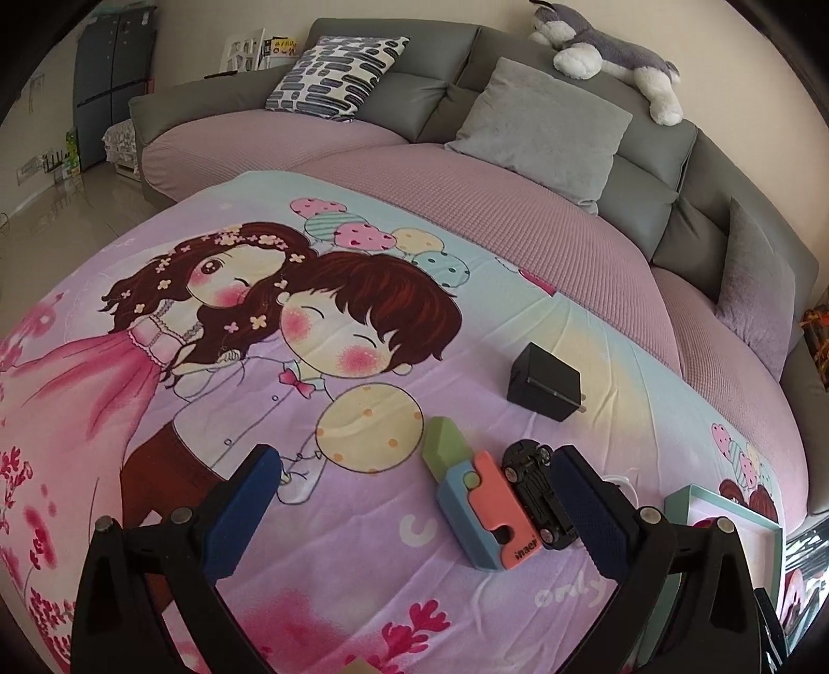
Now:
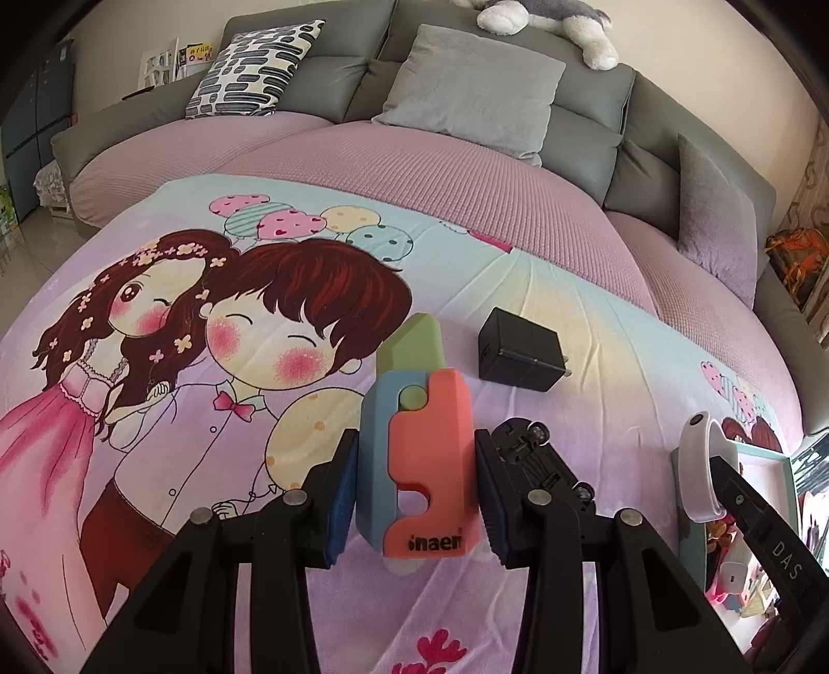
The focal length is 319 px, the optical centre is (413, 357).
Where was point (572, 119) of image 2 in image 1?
[632, 171]
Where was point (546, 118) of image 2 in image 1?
[608, 168]
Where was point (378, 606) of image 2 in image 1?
[386, 568]
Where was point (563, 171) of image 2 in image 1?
[618, 222]
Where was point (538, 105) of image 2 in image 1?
[601, 154]
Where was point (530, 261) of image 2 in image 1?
[569, 306]
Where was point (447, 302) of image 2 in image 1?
[490, 331]
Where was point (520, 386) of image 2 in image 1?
[540, 413]
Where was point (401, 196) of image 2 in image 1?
[464, 227]
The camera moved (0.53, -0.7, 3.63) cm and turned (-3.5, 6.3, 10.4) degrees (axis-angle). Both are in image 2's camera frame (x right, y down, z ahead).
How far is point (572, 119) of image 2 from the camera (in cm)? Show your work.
Same point in image 1: (632, 171)
Lens distortion: too large to triangulate
Depth ≈ 61.3 cm
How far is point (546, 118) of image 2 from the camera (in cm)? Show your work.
Same point in image 1: (608, 168)
Lens distortion: too large to triangulate
Depth ≈ 56.6 cm
